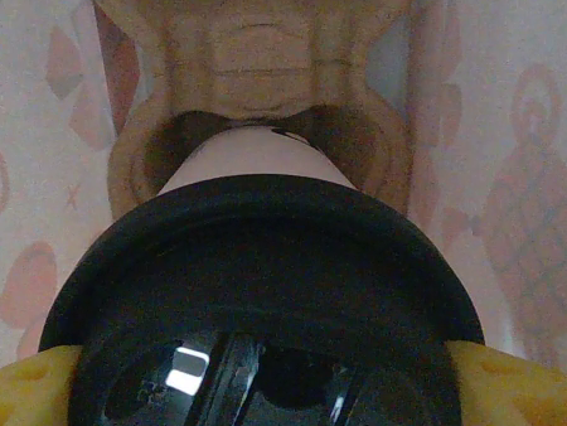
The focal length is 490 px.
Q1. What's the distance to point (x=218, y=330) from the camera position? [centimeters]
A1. 7.0 centimeters

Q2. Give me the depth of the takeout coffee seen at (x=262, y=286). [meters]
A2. 0.071 meters

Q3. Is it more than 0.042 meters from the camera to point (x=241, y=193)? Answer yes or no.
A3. Yes

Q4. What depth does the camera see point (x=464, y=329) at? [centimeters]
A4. 9.2 centimeters

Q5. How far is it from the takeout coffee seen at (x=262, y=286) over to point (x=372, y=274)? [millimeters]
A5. 19 millimeters

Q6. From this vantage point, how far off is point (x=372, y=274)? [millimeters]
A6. 80 millimeters

